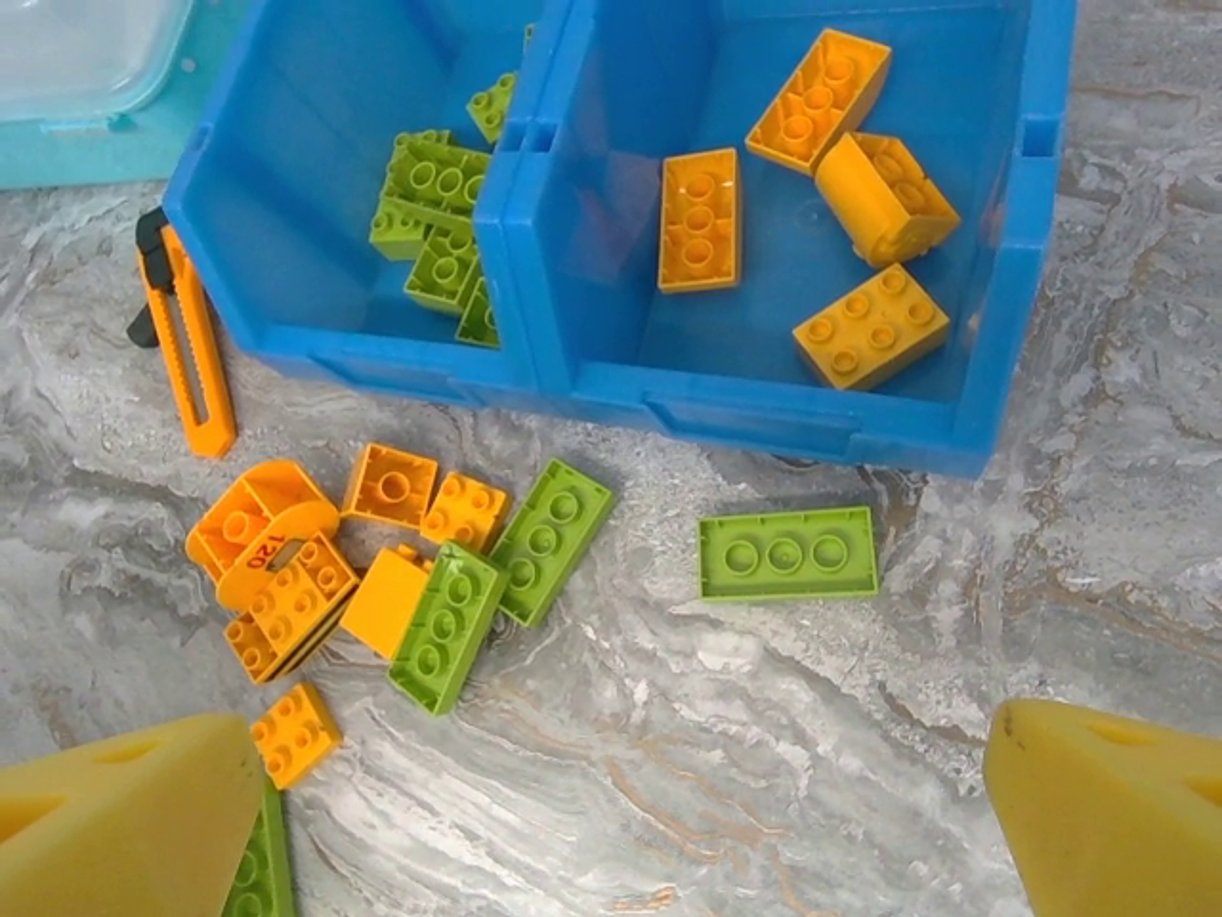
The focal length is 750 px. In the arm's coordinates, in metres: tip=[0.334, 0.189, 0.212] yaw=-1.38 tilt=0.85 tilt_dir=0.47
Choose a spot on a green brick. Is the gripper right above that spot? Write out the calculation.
Green brick: at (789, 553)
Going straight down, the gripper lands at: (789, 740)
Error right in the picture ~ 0.008 m
Error up in the picture ~ 0.066 m
Picture right, in the arm's axes = (cos(yaw), sin(yaw)) = (cos(-1.38), sin(-1.38)) = (0.190, -0.982)
Picture up, in the arm's axes = (-sin(yaw), cos(yaw)) = (0.982, 0.190)
Move = error right * picture right + error up * picture up = 0.008 * (0.190, -0.982) + 0.066 * (0.982, 0.190) = (0.066, 0.005) m
New position = tip + move = (0.334, 0.189) + (0.066, 0.005) = (0.400, 0.194) m
Distance to move = sqrt(0.066**2 + 0.005**2) = 0.066 m
Lined up (within 0.02 m)? 0.066 >= 0.02, so no
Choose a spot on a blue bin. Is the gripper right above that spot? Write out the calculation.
Blue bin: at (764, 411)
Going straight down, the gripper lands at: (789, 740)
Error right in the picture ~ 0.009 m (as if seen from straight overhead; perspective puts the point's pixel left of the landing spot)
Error up in the picture ~ 0.102 m
Picture right, in the arm's axes = (cos(yaw), sin(yaw)) = (cos(-1.38), sin(-1.38)) = (0.190, -0.982)
Picture up, in the arm's axes = (-sin(yaw), cos(yaw)) = (0.982, 0.190)
Move = error right * picture right + error up * picture up = 0.009 * (0.190, -0.982) + 0.102 * (0.982, 0.190) = (0.102, 0.011) m
New position = tip + move = (0.334, 0.189) + (0.102, 0.011) = (0.436, 0.200) m
Distance to move = sqrt(0.102**2 + 0.011**2) = 0.103 m
Lined up (within 0.02 m)? 0.103 >= 0.02, so no
